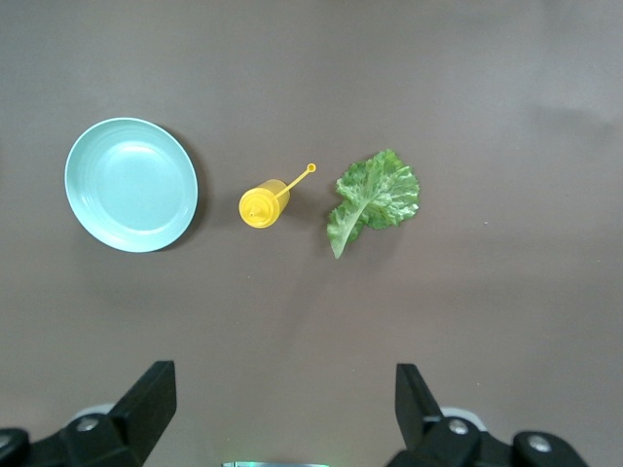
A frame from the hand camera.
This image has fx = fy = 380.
If this image had been mistakenly mirrored left-to-right, on which side of the green lettuce leaf would the yellow squeeze bottle at (263, 204) appear, right or left?
Answer:
Right.
From the camera's view, to sweep the green lettuce leaf away from the gripper, do you sweep to the right?
Answer:
Yes.
Were the yellow squeeze bottle at (263, 204) moved across to the gripper's other side, would it appear right of the gripper in the image?
Answer:
Yes.
